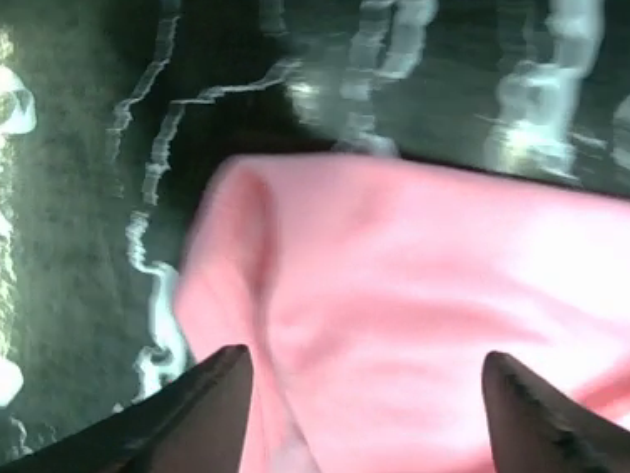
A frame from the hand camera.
Find the difference in distance from the camera, the spot at pixel [487, 281] versus the spot at pixel [527, 4]. Use mm.
29
So how far away from us is the spot at pixel [273, 276] in this picture? Use mm.
199
how about the spot at pixel [269, 213], is it farther than 400 mm from the camera
Answer yes or no.
No
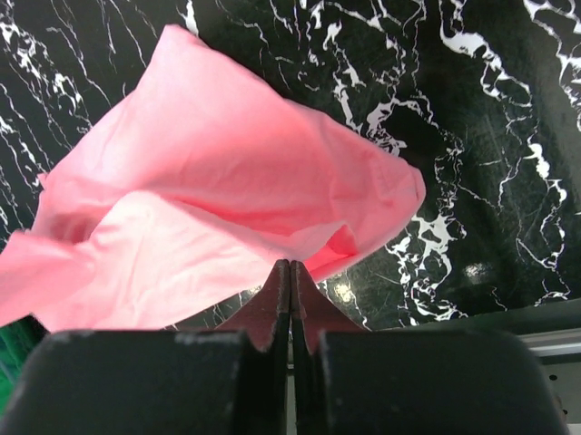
Find the difference in distance from the camera, the spot at pixel [113, 178] versus the spot at pixel [265, 71]. Use mm.
82
So how far away from us is the spot at pixel [446, 183] in this picture? Use mm.
304
how about the spot at pixel [439, 111], is it farther than 130 mm from the camera
Answer yes or no.
Yes
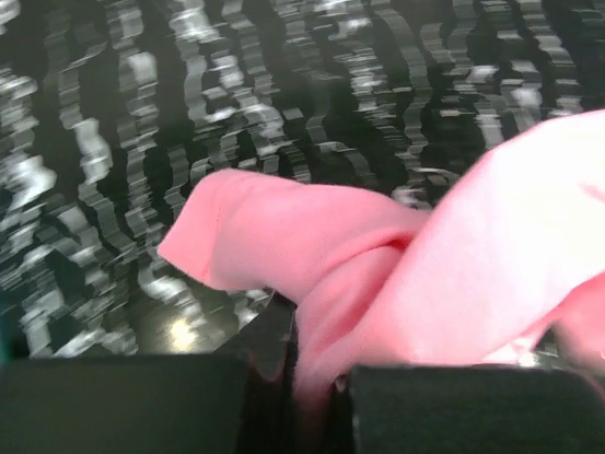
So how far away from us is the spot at pixel [196, 326] in this picture? Use mm.
342
how about the spot at pixel [194, 325], is it farther than 210 mm from the camera
Answer yes or no.
Yes
